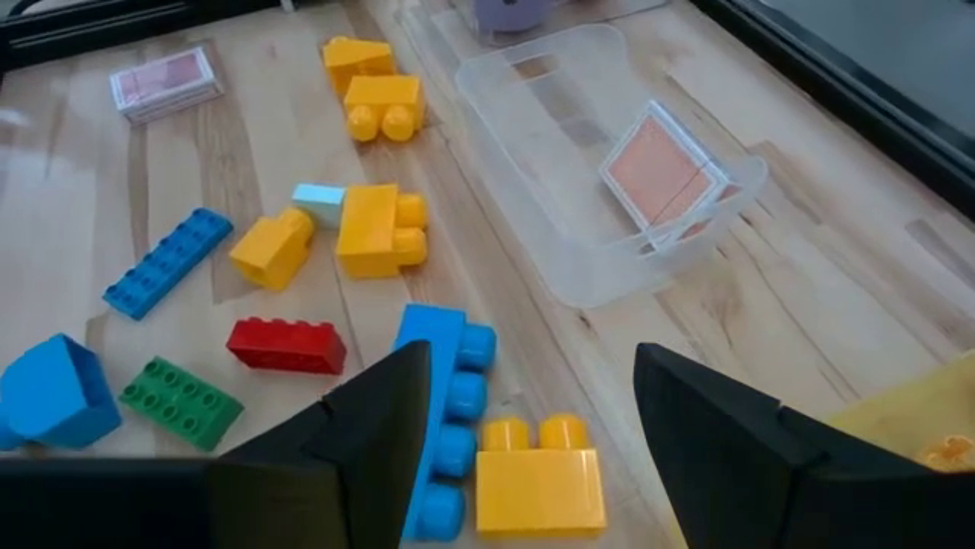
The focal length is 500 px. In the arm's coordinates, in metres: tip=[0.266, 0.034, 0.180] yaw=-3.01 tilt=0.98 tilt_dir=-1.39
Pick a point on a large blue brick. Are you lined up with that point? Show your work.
Large blue brick: at (58, 412)
Going straight down, the gripper lands at: (529, 509)
Error right in the picture ≈ -0.266 m
Error up in the picture ≈ 0.049 m
Picture right, in the arm's axes = (cos(yaw), sin(yaw)) = (cos(-3.01), sin(-3.01)) = (-0.991, -0.131)
Picture up, in the arm's axes = (-sin(yaw), cos(yaw)) = (0.131, -0.991)
Move = error right × picture right + error up × picture up = -0.266 × (-0.991, -0.131) + 0.049 × (0.131, -0.991) = (0.270, -0.014) m
Goal = tip + move = (0.266, 0.034) + (0.270, -0.014) = (0.536, 0.020) m
Length of the move = √(0.270² + (-0.014)²) = 0.270 m
Lined up (within 0.02 m)? 0.270 ≥ 0.02, so no
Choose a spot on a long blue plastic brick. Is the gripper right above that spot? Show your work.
Long blue plastic brick: at (150, 279)
Going straight down, the gripper lands at: (529, 509)
Error right in the picture ≈ -0.265 m
Error up in the picture ≈ 0.153 m
Picture right, in the arm's axes = (cos(yaw), sin(yaw)) = (cos(-3.01), sin(-3.01)) = (-0.991, -0.131)
Picture up, in the arm's axes = (-sin(yaw), cos(yaw)) = (0.131, -0.991)
Move = error right × picture right + error up × picture up = -0.265 × (-0.991, -0.131) + 0.153 × (0.131, -0.991) = (0.283, -0.117) m
Goal = tip + move = (0.266, 0.034) + (0.283, -0.117) = (0.549, -0.083) m
Length of the move = √(0.283² + (-0.117)²) = 0.306 m
Lined up (within 0.02 m)? 0.306 ≥ 0.02, so no
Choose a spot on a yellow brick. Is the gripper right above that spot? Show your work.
Yellow brick: at (268, 253)
Going straight down, the gripper lands at: (529, 509)
Error right in the picture ≈ -0.172 m
Error up in the picture ≈ 0.161 m
Picture right, in the arm's axes = (cos(yaw), sin(yaw)) = (cos(-3.01), sin(-3.01)) = (-0.991, -0.131)
Picture up, in the arm's axes = (-sin(yaw), cos(yaw)) = (0.131, -0.991)
Move = error right × picture right + error up × picture up = -0.172 × (-0.991, -0.131) + 0.161 × (0.131, -0.991) = (0.192, -0.137) m
Goal = tip + move = (0.266, 0.034) + (0.192, -0.137) = (0.458, -0.103) m
Length of the move = √(0.192² + (-0.137)²) = 0.236 m
Lined up (within 0.02 m)? 0.236 ≥ 0.02, so no
